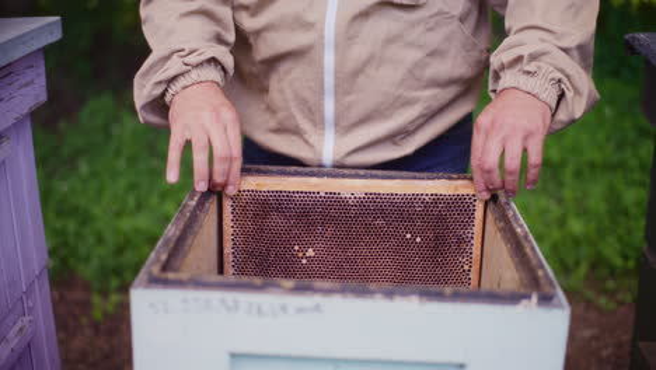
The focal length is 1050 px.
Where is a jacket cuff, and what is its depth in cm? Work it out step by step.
Pixel: (534, 84)
Endpoints: (501, 77), (561, 91)
Size in the image = √((561 - 501)² + (91 - 77)²) = 62 px
Actual size ≈ 8.0 cm
Distance = focal length · actual size / size in the image = 1050 · 8.0 / 62 = 135.5 cm
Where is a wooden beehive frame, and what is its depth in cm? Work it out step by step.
Pixel: (359, 188)
Endpoints: (224, 196), (482, 205)
Size in the image = √((482 - 224)² + (205 - 196)²) = 258 px
Actual size ≈ 35.9 cm
Distance = focal length · actual size / size in the image = 1050 · 35.9 / 258 = 146.1 cm
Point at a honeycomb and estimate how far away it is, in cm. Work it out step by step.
Pixel: (353, 236)
Endpoints: (224, 230), (474, 241)
Size in the image = √((474 - 224)² + (241 - 230)²) = 250 px
Actual size ≈ 35.1 cm
Distance = focal length · actual size / size in the image = 1050 · 35.1 / 250 = 147.4 cm
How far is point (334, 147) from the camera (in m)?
1.53
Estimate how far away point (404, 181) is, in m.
1.46
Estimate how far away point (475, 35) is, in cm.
157.3
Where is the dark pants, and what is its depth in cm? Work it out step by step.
Pixel: (418, 161)
Endpoints: (244, 159), (468, 150)
Size in the image = √((468 - 244)² + (159 - 150)²) = 224 px
Actual size ≈ 34.5 cm
Distance = focal length · actual size / size in the image = 1050 · 34.5 / 224 = 161.7 cm
